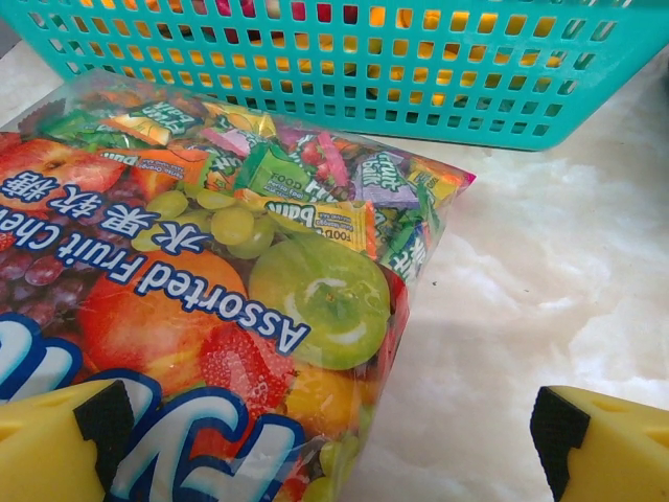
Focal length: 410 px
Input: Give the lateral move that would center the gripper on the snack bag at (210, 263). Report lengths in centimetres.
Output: Left: 3.4 cm.
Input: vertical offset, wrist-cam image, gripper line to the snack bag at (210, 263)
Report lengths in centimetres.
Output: Up: 1.9 cm.
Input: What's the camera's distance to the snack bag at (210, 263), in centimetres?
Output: About 11.6 cm.
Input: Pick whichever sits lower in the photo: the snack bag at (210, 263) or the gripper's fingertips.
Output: The gripper's fingertips.
